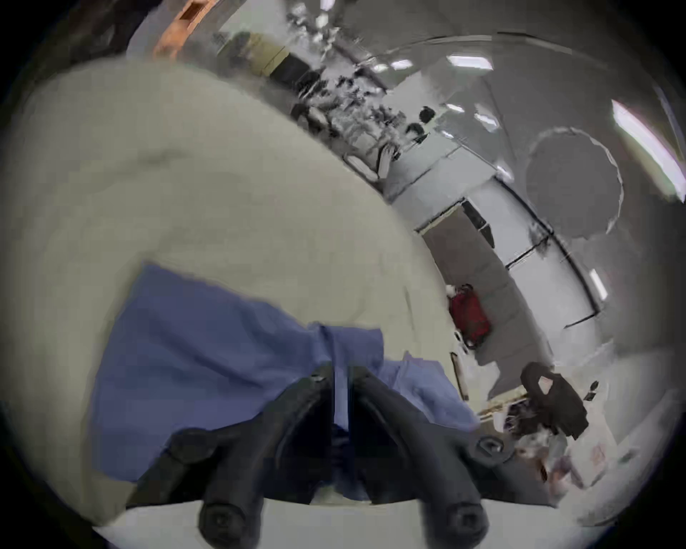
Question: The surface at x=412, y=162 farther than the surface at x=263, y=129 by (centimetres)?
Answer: About 295.8 cm

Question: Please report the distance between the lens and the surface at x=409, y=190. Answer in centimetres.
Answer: About 316.6 cm

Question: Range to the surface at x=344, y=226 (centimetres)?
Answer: About 42.3 cm

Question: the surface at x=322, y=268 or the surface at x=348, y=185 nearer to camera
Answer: The surface at x=322, y=268

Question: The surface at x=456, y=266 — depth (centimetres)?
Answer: About 107.4 cm

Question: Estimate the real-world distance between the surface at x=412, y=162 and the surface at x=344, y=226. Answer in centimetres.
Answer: About 382.4 cm

